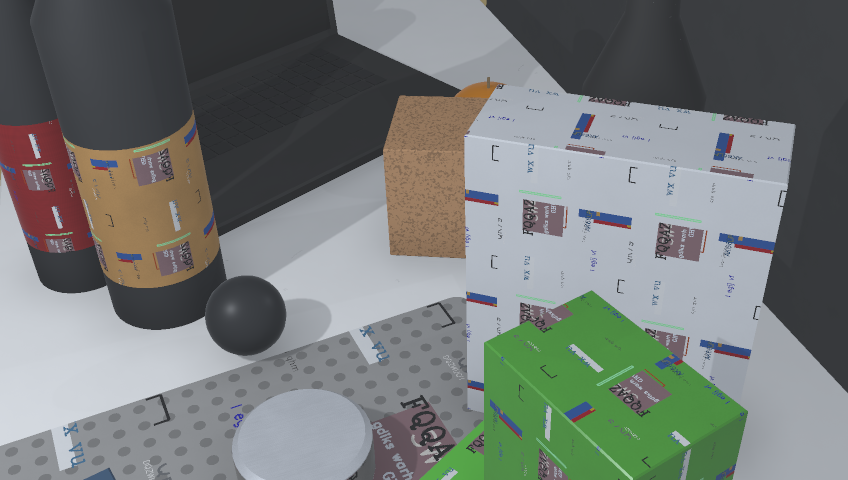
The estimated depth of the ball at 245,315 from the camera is 66.1 cm.
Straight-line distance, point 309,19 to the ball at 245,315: 51.0 cm.
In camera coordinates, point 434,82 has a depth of 100.2 cm.
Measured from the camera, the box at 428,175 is 73.6 cm away.
